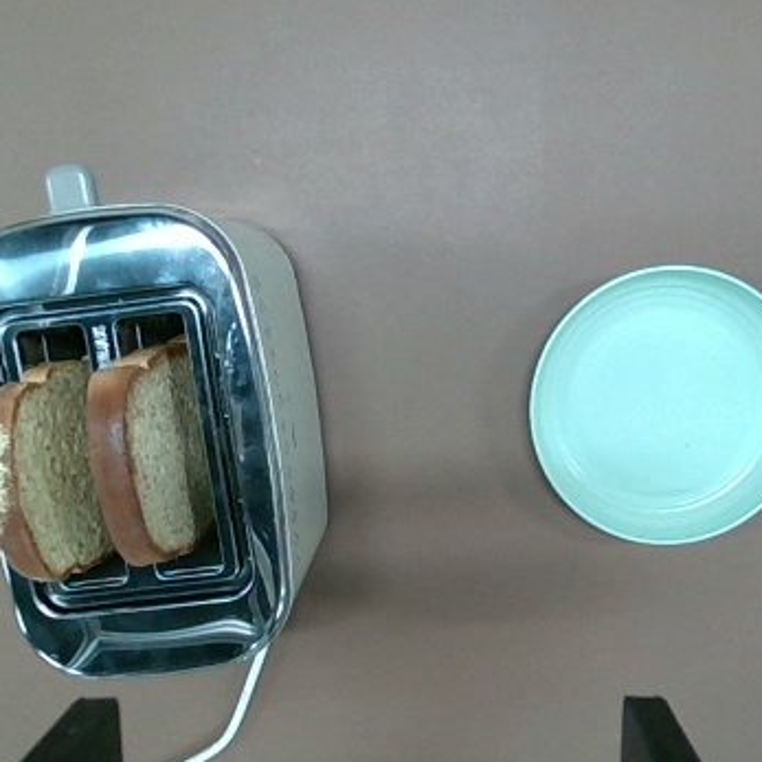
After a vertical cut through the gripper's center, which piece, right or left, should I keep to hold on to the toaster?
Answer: left
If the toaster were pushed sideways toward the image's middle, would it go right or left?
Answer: right
